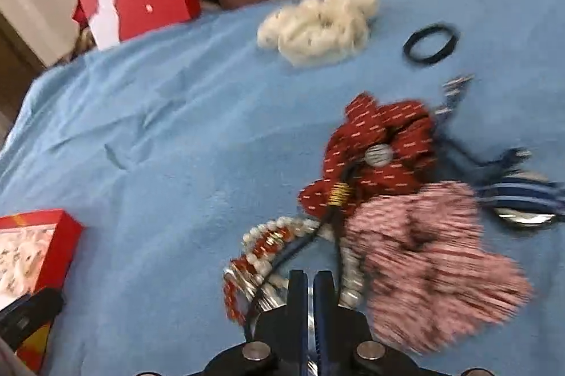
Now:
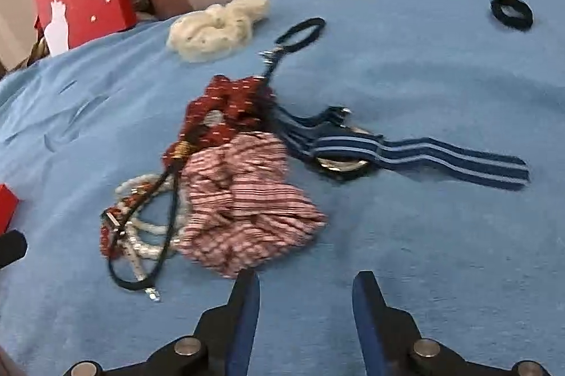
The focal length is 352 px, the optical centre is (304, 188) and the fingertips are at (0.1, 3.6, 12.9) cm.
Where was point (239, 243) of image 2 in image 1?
[444, 322]
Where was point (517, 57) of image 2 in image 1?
out of view
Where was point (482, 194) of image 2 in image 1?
out of view
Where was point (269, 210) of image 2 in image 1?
[481, 285]
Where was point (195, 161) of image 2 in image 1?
[371, 215]
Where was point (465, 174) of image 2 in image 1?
out of view
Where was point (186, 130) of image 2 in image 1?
[337, 166]
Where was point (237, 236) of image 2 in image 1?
[440, 312]
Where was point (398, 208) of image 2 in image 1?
out of view
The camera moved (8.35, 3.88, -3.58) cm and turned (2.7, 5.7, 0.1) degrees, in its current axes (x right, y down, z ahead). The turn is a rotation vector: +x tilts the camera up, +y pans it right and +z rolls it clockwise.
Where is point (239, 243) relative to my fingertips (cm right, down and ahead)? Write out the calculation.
Match in image 1: (444, 322)
Lens distortion: too large to triangulate
Estimated depth ≈ 18.0 cm
Right of the camera = (x - centre x) × depth / focal length = (239 - 304) × 18.0 / 352 = -3.3 cm
Down from the camera = (y - centre y) × depth / focal length = (243 - 188) × 18.0 / 352 = 2.8 cm
Offset = (right, down, depth) - fingertips = (-3.3, 2.8, 18.0) - (0.1, 3.6, 12.9) = (-3.4, -0.8, 5.1) cm
Between the fingers? no
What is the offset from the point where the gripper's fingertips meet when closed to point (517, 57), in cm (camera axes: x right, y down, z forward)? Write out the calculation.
Match in image 1: out of view, so can't triangulate
Estimated depth ≈ 22.7 cm
Right of the camera ≈ 16.9 cm
Down from the camera ≈ -10.4 cm
Offset = (right, down, depth) - fingertips = (16.9, -10.4, 22.7) - (0.1, 3.6, 12.9) = (16.8, -14.0, 9.8) cm
Between the fingers? no
